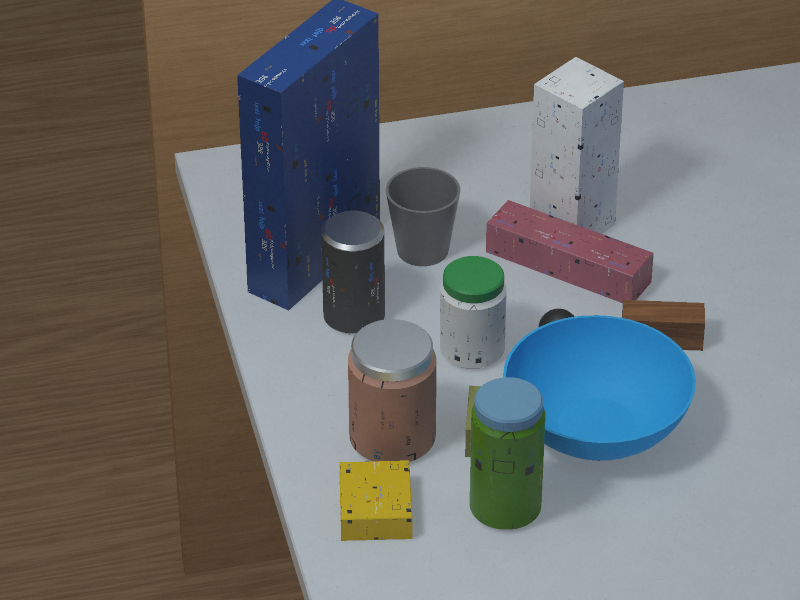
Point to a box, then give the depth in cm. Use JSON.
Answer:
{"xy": [577, 145], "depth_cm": 296.0}

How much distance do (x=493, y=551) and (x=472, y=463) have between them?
89 mm

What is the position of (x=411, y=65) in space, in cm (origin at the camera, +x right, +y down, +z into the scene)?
(1.4, -28.1, 332.1)

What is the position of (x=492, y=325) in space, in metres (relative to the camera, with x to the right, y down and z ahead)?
(0.096, 0.026, 2.866)

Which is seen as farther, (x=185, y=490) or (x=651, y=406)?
(x=185, y=490)

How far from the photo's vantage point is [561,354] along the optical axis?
2870mm

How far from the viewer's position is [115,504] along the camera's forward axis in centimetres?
387.7

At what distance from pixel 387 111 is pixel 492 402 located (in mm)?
788

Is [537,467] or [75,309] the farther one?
[75,309]

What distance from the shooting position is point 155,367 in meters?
4.099

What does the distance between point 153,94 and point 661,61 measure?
63.1cm

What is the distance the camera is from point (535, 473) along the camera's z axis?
8.798ft

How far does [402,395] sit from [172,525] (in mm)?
1183

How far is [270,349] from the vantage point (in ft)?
9.610

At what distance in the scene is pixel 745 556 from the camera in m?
2.693

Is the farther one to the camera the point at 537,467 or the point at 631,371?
the point at 631,371

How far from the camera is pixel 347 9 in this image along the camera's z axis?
2.906m

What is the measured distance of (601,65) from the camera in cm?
339.1
